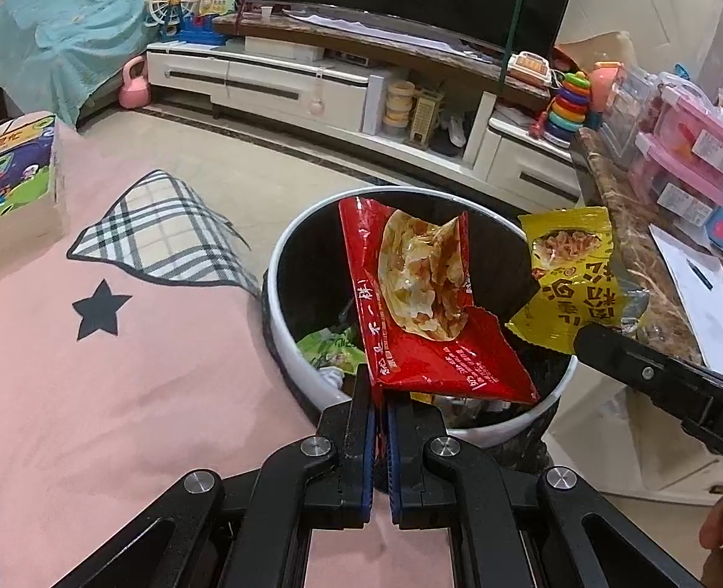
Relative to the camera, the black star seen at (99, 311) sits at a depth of 19.8cm.
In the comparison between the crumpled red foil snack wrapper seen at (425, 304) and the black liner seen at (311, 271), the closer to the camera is the crumpled red foil snack wrapper.
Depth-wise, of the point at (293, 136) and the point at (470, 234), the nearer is the point at (470, 234).
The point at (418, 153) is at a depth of 114.1cm.
